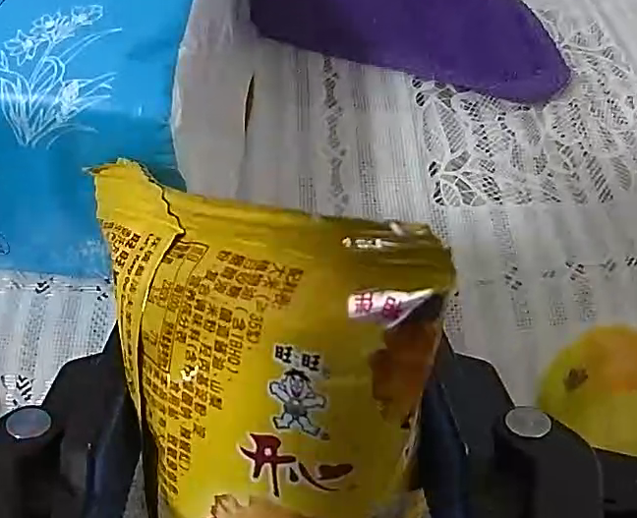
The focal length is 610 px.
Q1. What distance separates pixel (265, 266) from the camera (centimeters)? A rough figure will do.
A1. 8 centimeters

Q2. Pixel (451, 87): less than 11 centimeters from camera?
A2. nope

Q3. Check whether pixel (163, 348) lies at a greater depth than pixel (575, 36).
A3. nope

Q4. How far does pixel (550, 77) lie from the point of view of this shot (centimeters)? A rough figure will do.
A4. 16 centimeters

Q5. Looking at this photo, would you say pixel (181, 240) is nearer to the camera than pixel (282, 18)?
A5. yep

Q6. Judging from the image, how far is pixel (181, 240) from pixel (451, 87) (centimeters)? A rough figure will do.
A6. 11 centimeters

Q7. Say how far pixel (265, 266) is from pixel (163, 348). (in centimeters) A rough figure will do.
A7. 2 centimeters

